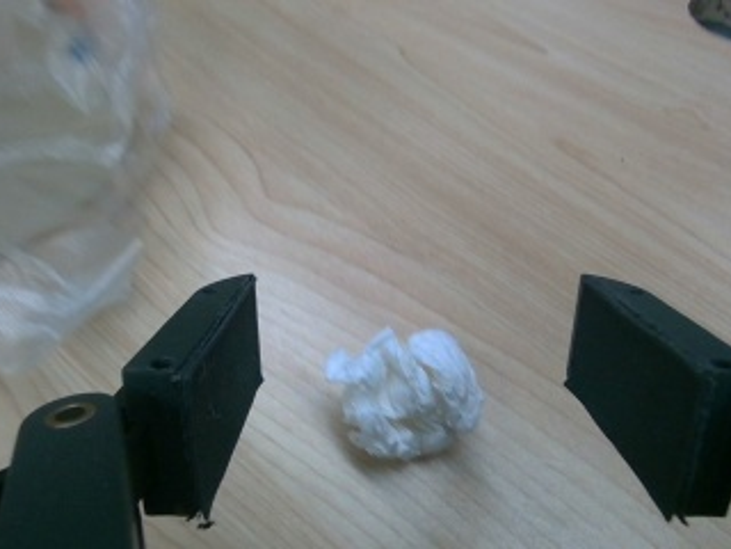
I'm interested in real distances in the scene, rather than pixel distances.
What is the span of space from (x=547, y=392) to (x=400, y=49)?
18.4 centimetres

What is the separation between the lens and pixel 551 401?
0.16 metres

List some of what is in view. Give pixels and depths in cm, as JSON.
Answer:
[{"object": "crumpled paper ball", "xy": [407, 392], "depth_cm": 13.6}]

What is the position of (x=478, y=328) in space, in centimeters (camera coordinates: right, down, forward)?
(4.0, 1.9, 17.6)

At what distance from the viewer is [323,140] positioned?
220mm

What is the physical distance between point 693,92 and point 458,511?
0.762ft

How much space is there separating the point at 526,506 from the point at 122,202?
0.584 ft

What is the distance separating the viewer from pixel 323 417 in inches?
6.26

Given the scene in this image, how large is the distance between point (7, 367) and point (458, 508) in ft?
0.45

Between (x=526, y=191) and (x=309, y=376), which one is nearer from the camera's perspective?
(x=309, y=376)

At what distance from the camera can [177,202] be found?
20.1cm

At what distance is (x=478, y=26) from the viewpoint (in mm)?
266

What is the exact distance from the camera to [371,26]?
10.34 inches

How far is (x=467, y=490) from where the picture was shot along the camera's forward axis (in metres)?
0.15

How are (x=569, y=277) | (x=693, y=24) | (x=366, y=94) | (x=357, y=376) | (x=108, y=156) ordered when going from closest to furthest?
(x=357, y=376), (x=108, y=156), (x=569, y=277), (x=366, y=94), (x=693, y=24)

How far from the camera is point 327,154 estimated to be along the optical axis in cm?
21.6

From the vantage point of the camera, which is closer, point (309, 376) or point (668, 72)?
point (309, 376)

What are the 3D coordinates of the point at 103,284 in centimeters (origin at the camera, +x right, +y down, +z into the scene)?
(-8.3, 0.3, 15.8)
